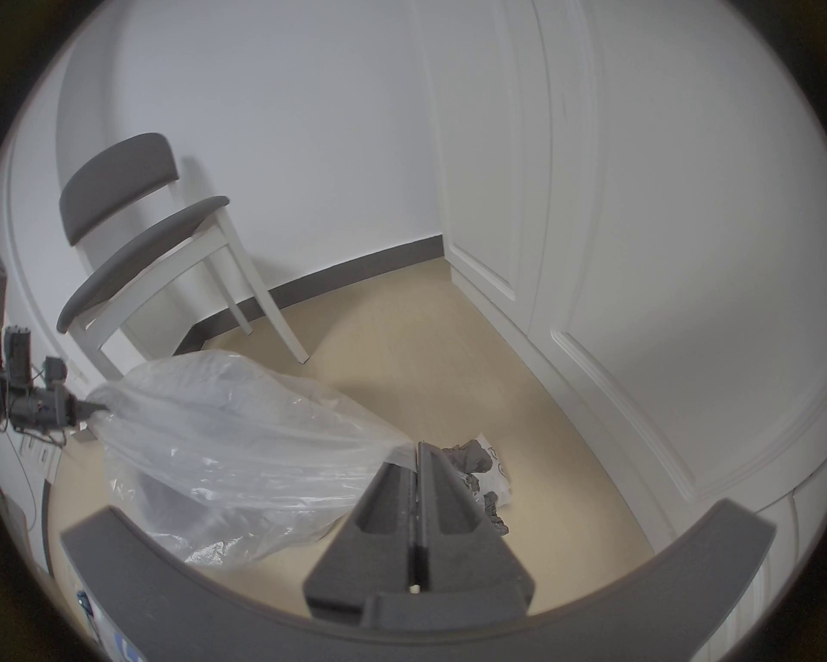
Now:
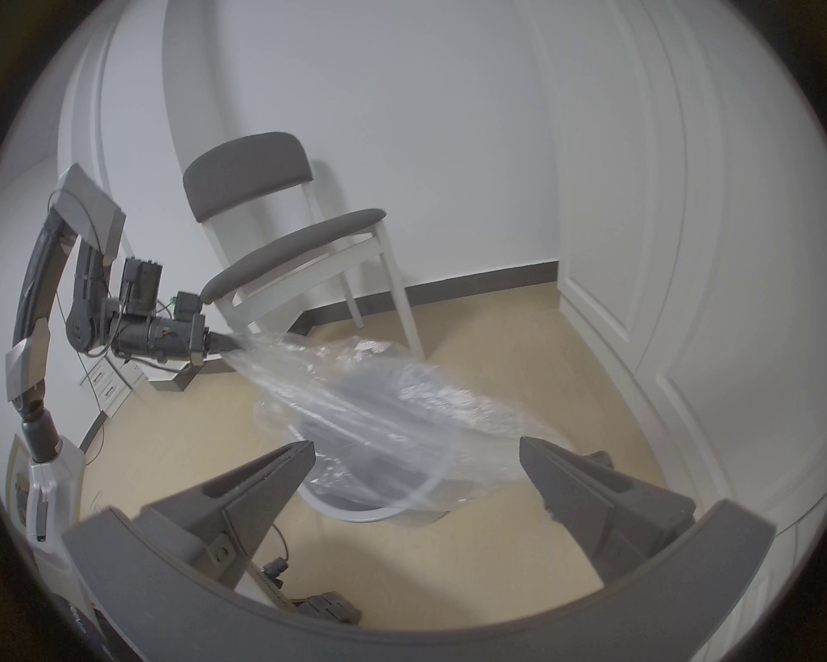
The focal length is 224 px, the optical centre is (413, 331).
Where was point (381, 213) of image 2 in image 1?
[223, 201]
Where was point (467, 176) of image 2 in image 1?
[341, 154]
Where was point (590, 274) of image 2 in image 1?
[469, 236]
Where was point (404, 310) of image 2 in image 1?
[270, 309]
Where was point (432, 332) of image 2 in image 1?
[319, 325]
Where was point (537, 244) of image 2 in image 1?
[424, 218]
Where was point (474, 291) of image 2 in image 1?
[365, 275]
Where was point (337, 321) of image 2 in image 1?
[226, 331]
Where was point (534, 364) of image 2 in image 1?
[423, 342]
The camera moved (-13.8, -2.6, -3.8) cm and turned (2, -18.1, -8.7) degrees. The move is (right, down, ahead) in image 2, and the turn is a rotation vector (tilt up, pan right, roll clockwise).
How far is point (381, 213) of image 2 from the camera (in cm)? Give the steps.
In image 1: (223, 201)
Lens distortion: too large to triangulate
Depth ≈ 42.5 cm
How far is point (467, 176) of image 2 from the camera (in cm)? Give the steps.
In image 1: (341, 154)
Lens distortion: too large to triangulate
Depth ≈ 65.9 cm
